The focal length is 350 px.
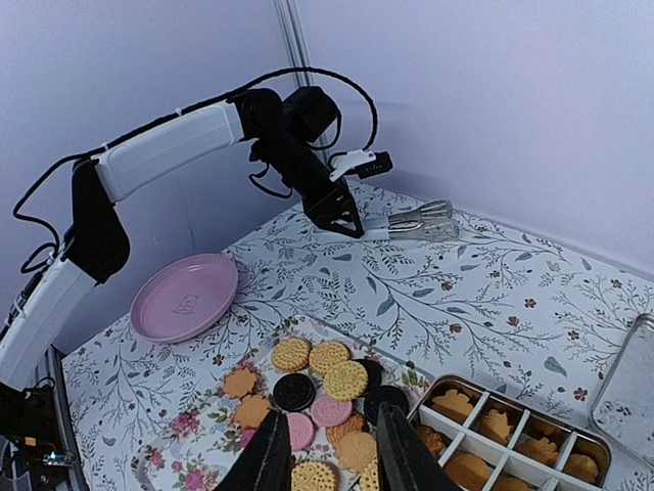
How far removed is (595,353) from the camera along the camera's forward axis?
0.304 m

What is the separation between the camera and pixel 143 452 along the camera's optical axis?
31.0 cm

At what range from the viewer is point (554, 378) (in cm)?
30.0

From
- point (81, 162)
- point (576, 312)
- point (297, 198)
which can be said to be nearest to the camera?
point (81, 162)

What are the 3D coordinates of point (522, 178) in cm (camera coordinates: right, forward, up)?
(30.6, 48.4, 10.1)

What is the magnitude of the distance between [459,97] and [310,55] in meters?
0.352

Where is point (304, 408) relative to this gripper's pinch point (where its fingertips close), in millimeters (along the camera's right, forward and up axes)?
(-27, 247, -123)

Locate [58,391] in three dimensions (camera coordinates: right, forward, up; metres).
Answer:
(-0.437, 0.413, -0.240)

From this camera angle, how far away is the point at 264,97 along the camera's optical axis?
0.395m

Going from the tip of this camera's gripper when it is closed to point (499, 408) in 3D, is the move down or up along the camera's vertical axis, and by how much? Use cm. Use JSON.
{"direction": "down", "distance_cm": 9.6}

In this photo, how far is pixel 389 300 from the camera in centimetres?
45.6

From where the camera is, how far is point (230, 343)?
45.0cm

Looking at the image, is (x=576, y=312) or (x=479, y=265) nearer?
(x=576, y=312)

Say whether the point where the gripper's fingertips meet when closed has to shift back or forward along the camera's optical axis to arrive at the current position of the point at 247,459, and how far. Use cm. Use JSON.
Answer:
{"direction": "back", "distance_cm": 2.7}

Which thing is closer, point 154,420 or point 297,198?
point 154,420

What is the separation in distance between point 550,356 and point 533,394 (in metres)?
0.055

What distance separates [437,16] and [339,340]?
1.591ft

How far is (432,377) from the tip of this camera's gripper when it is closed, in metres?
0.293

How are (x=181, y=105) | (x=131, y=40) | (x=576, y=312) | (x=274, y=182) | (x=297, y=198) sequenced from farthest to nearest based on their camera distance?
(x=297, y=198), (x=274, y=182), (x=181, y=105), (x=131, y=40), (x=576, y=312)

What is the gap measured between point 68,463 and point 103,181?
36.1 cm

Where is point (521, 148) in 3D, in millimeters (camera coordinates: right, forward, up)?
(294, 460, 143)

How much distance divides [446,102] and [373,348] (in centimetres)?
39.7

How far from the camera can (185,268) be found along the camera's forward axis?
59.0 centimetres

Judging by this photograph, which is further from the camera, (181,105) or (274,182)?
(274,182)

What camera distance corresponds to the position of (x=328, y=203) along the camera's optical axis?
0.483 m

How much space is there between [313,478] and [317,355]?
5.77 inches

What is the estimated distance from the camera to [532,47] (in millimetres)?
362
